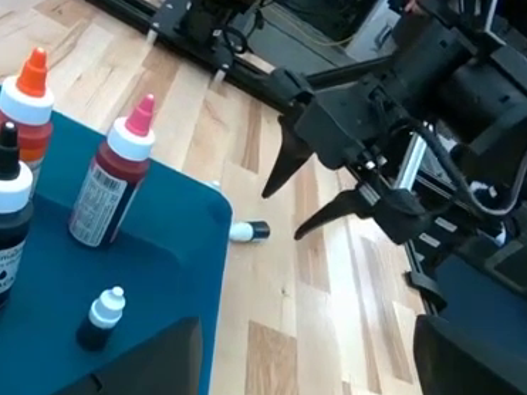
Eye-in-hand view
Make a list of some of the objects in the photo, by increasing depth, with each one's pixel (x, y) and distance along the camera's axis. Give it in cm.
- small white-capped bottle: [93, 334], 27.4 cm
- red dye bottle: [118, 168], 29.2 cm
- small white-capped bottle: [253, 230], 44.3 cm

